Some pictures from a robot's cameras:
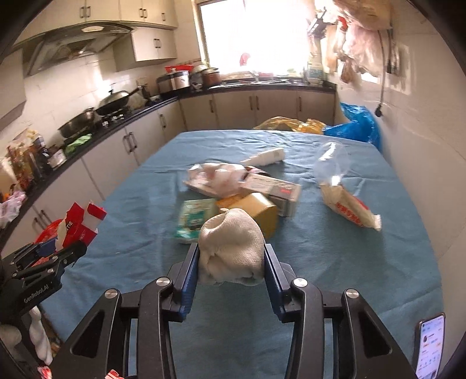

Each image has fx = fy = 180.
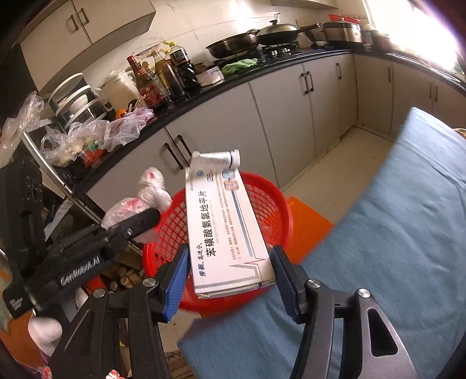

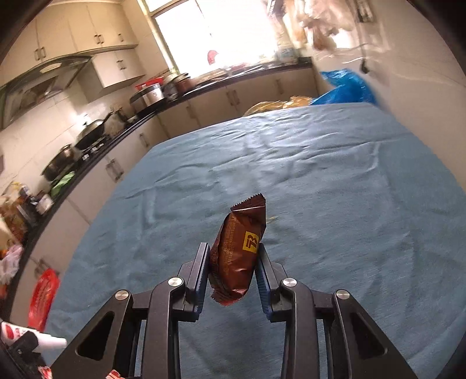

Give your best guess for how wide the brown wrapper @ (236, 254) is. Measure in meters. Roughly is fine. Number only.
0.03
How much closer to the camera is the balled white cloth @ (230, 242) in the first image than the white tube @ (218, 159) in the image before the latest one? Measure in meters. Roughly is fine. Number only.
0.04
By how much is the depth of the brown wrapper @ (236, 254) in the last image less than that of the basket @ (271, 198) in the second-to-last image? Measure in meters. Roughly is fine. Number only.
0.13
